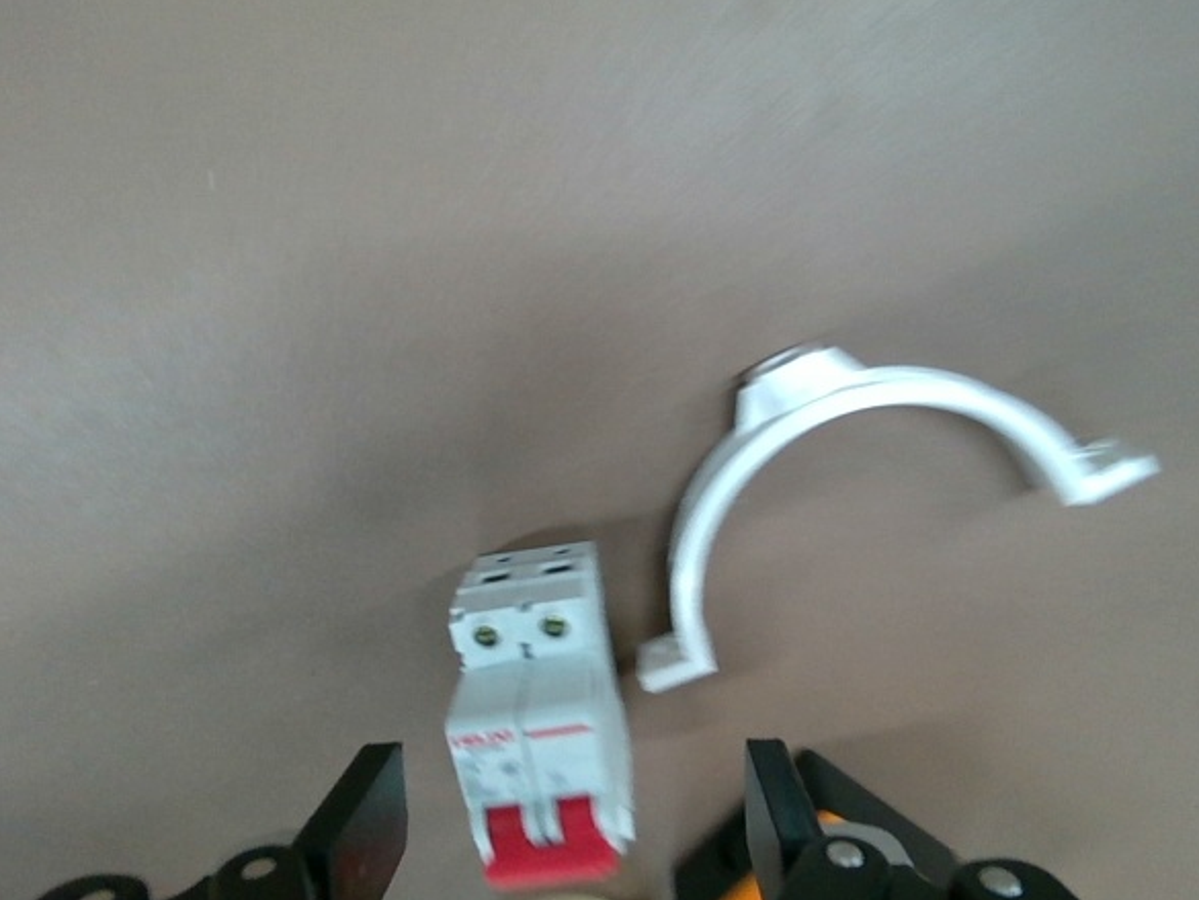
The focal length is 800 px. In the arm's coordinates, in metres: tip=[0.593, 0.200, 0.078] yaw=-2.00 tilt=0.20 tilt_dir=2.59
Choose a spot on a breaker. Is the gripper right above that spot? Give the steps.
Breaker: at (535, 716)
Where the gripper would land: (581, 702)
Offset right in the picture ≈ -0.011 m
Offset up in the picture ≈ -0.003 m
Picture right, in the arm's axes = (cos(yaw), sin(yaw)) = (cos(-2.00), sin(-2.00)) = (-0.416, -0.909)
Picture up, in the arm's axes = (-sin(yaw), cos(yaw)) = (0.909, -0.416)
Move = offset right × picture right + offset up × picture up = -0.011 × (-0.416, -0.909) + (-0.003) × (0.909, -0.416) = (0.002, 0.011) m
New position = tip + move = (0.593, 0.200) + (0.002, 0.011) = (0.595, 0.211) m
Length of the move = √(0.002² + 0.011²) = 0.011 m
Lined up (within 0.02 m)? 0.011 < 0.02, so yes
